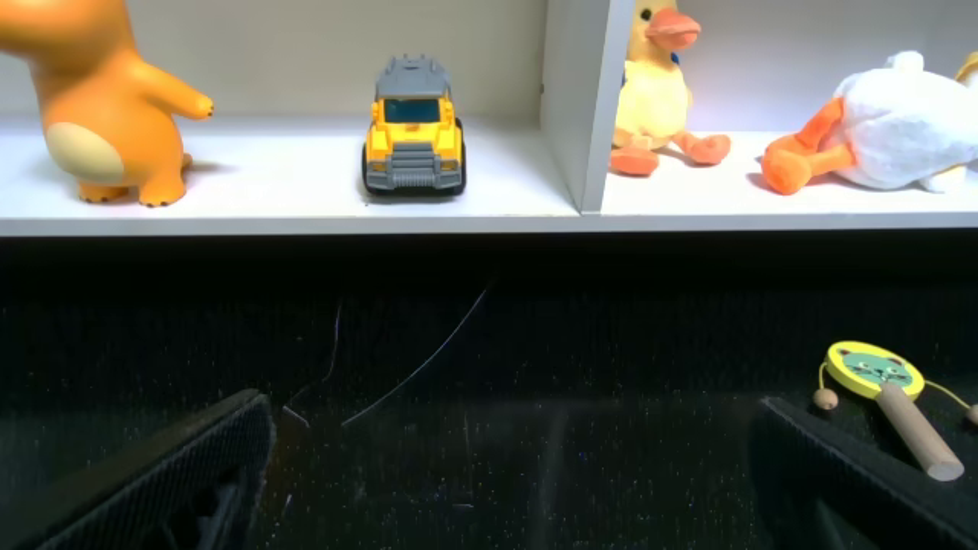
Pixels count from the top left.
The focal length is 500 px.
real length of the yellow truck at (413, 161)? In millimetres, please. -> 83mm
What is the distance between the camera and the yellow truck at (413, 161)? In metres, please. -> 0.281m
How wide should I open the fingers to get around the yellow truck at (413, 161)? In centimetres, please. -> 5.2cm
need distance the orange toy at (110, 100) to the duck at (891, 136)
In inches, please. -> 17.7in
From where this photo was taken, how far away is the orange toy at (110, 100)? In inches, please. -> 10.3in
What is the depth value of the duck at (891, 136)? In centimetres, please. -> 30.0cm
